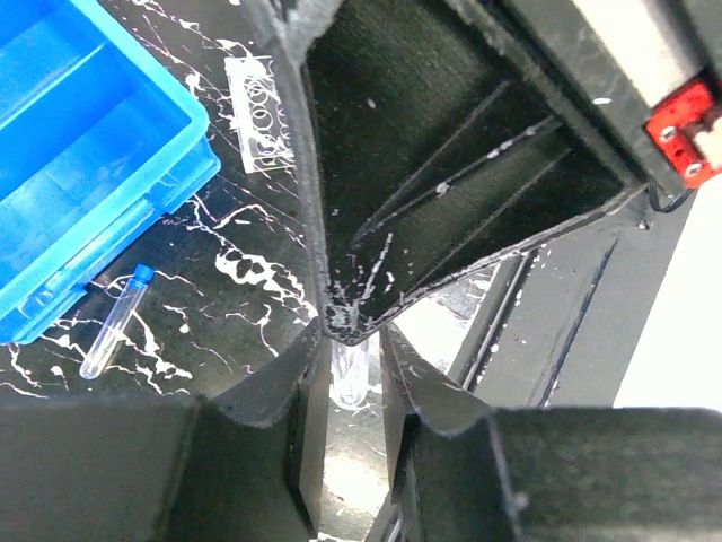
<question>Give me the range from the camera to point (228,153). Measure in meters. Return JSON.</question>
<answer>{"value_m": 0.341}</answer>
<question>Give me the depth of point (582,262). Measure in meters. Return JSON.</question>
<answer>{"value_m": 0.383}</answer>
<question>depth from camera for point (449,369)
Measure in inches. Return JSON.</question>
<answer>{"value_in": 14.1}</answer>
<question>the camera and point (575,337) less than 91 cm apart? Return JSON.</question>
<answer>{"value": true}</answer>
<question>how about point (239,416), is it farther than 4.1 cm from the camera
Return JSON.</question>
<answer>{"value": true}</answer>
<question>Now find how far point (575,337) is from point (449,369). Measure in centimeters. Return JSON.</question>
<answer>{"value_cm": 11.6}</answer>
